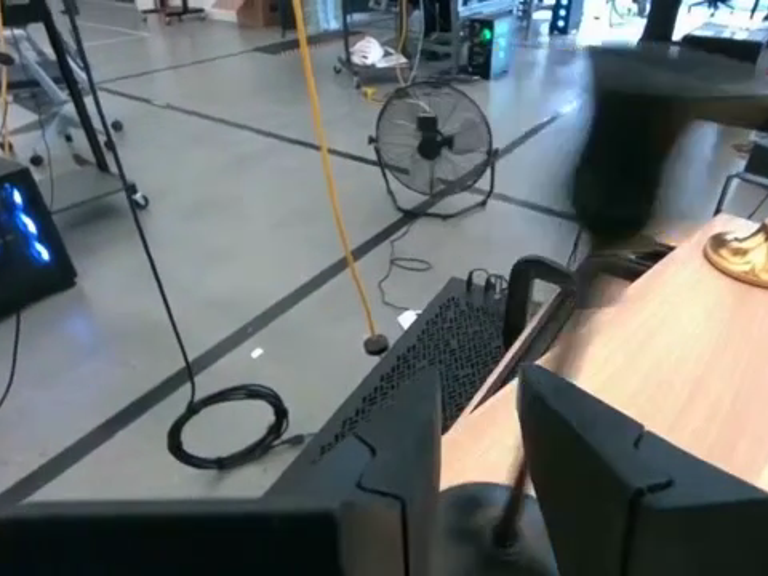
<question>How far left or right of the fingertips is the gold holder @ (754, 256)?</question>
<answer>8.1 inches to the right, approximately.</answer>
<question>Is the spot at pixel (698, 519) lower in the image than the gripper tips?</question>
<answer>Yes.</answer>
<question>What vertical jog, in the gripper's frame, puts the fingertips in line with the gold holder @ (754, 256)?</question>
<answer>Move 1.5 inches down.</answer>
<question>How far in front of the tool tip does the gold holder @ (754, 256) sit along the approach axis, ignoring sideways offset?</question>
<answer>9.2 inches or so.</answer>
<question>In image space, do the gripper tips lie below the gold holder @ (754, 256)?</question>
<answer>Yes.</answer>
